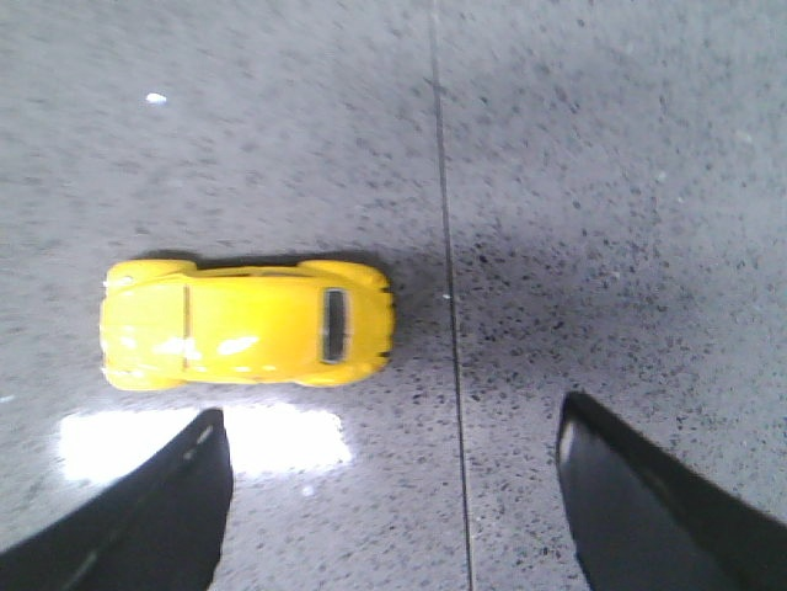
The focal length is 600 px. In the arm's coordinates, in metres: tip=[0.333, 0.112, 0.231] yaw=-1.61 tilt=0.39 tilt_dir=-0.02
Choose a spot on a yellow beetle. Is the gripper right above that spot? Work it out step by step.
Yellow beetle: at (310, 323)
Spot straight below the gripper: (405, 370)
Error right in the image ≈ -0.033 m
Error up in the image ≈ 0.021 m
Image right, in the arm's axes = (cos(yaw), sin(yaw)) = (cos(-1.61), sin(-1.61)) = (-0.039, -0.999)
Image up, in the arm's axes = (-sin(yaw), cos(yaw)) = (0.999, -0.039)
Move = error right * image right + error up * image up = -0.033 * (-0.039, -0.999) + 0.021 * (0.999, -0.039) = (0.022, 0.032) m
New position = tip + move = (0.333, 0.112) + (0.022, 0.032) = (0.355, 0.144) m
Length of the move = sqrt(0.022^2 + 0.032^2) = 0.039 m
Lined up (within 0.02 m)? 0.039 >= 0.02, so no
